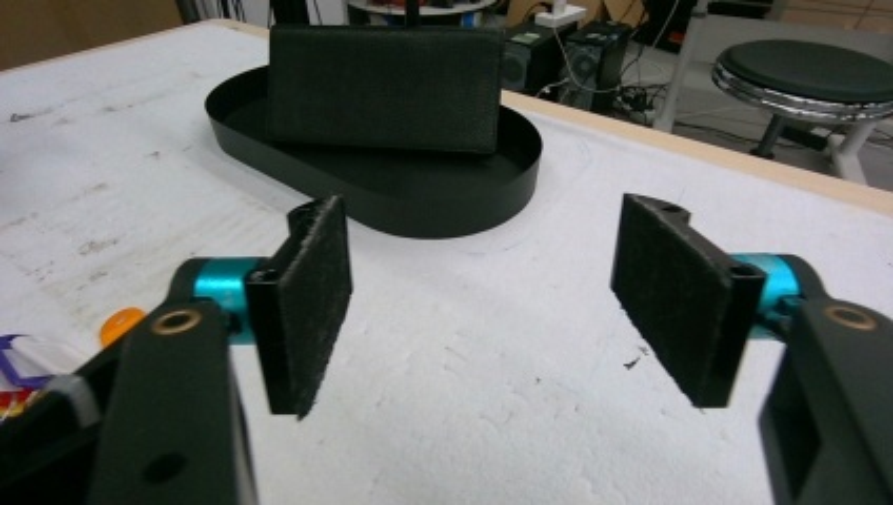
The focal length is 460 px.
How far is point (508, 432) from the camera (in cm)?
19.2
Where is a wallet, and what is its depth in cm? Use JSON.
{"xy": [375, 87], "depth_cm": 35.0}
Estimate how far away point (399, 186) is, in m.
0.330
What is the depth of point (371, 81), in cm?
35.0
